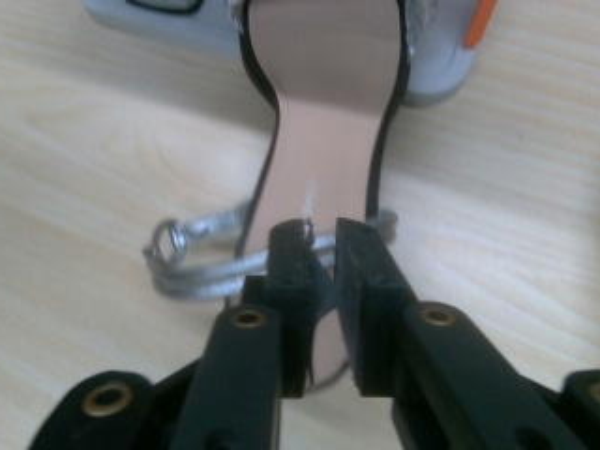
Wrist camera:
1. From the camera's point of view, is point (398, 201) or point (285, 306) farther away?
point (398, 201)
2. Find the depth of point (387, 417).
0.185 m
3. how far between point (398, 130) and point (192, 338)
0.148 m
